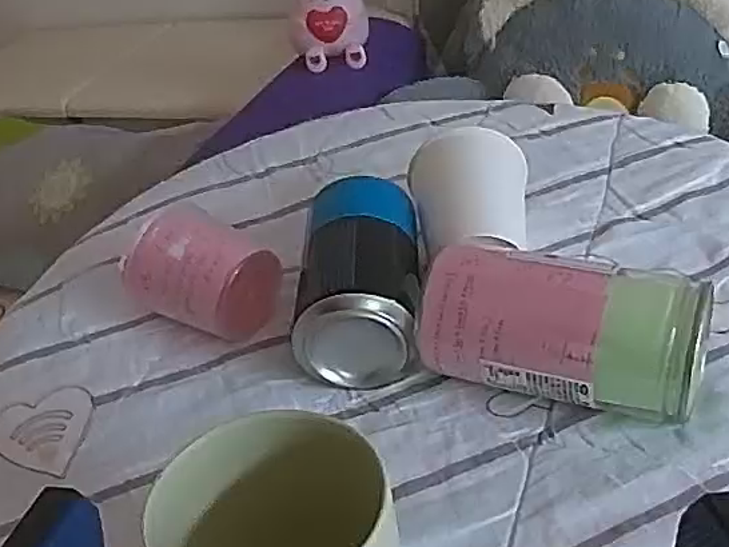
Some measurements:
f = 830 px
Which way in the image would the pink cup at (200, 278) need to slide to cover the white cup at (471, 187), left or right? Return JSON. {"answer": "right"}
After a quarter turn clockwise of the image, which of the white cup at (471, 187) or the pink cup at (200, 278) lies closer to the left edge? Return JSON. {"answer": "the pink cup"}
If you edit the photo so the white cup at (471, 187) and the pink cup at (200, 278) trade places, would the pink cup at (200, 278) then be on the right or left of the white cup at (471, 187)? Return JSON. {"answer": "right"}
